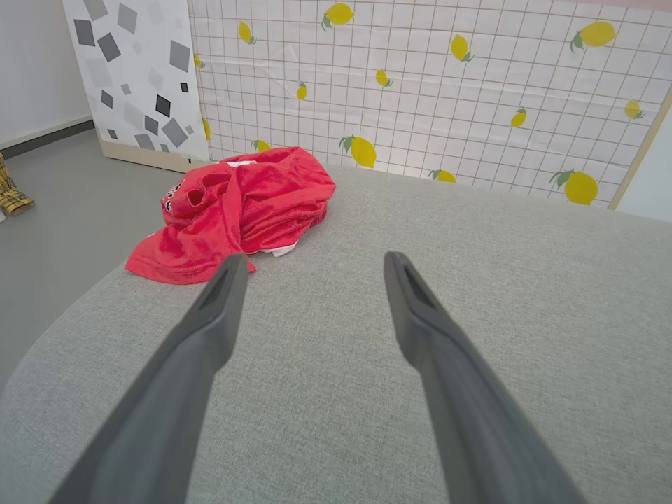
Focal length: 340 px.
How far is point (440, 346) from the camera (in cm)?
7.3
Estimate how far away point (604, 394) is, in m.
0.229
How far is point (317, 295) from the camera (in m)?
0.307
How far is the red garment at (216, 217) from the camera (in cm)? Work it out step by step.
Actual size: about 23.2 cm
Edges: (130, 255), (324, 171)
Size in pixels = sqrt((324 - 130)^2 + (255 - 171)^2) = 211 px
Depth = focal length * actual size / size in pixels = 340 * 23.2 / 211 = 37.4 cm
